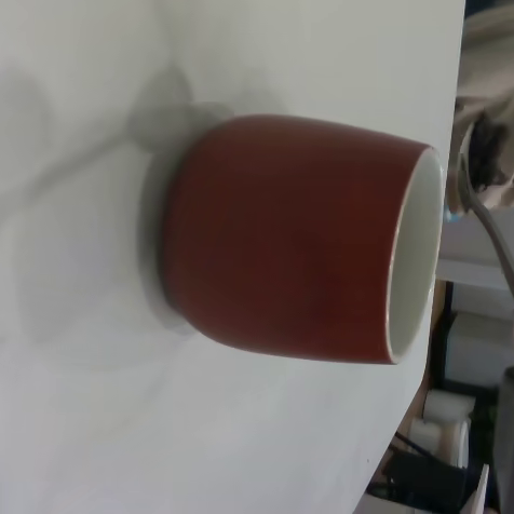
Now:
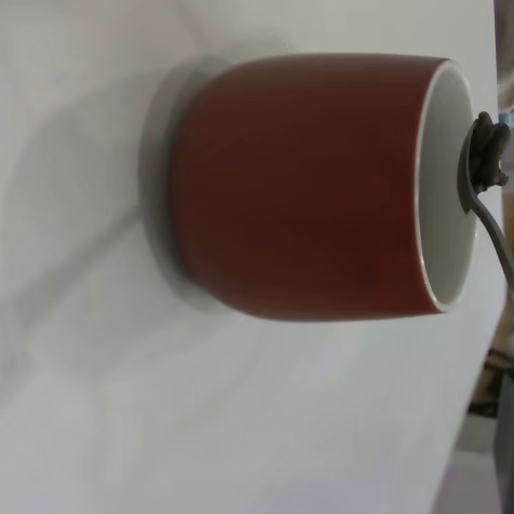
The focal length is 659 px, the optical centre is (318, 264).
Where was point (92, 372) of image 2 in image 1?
[69, 364]
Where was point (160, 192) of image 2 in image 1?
[158, 213]
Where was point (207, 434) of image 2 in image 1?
[151, 447]
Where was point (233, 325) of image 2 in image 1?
[193, 348]
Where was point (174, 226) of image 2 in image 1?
[165, 245]
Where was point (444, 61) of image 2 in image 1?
[427, 147]
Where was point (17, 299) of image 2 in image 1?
[25, 283]
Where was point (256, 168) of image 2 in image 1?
[255, 207]
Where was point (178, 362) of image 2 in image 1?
[141, 372]
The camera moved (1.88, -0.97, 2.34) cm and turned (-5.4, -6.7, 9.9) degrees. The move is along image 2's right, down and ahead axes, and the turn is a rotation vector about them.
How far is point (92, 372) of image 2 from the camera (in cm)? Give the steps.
Match in image 1: (69, 364)
Lens distortion: small
Without the rotation = (69, 364) rotated by (5.4, 6.7, -9.9) degrees = (170, 332)
Parallax in x = 170 - 92 = 78 px
Pixels from centre = 170 - 318 = -148 px
Depth = (focal length * move right - pixels from centre * move ahead) / parallax = (659 * 1.88 - (-148) * 2.34) / 78 = (1238.92 - (-346.32)) / 78 = 1585.24 / 78 = 20.3 cm
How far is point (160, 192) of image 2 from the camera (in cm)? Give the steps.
Match in image 1: (158, 213)
Lens distortion: small
Without the rotation = (158, 213) rotated by (5.4, 6.7, -9.9) degrees = (225, 173)
Parallax in x = 225 - 160 = 65 px
Pixels from centre = 225 - 318 = -93 px
Depth = (focal length * move right - pixels from centre * move ahead) / parallax = (659 * 1.88 - (-93) * 2.34) / 65 = (1238.92 - (-217.62)) / 65 = 1456.54 / 65 = 22.4 cm
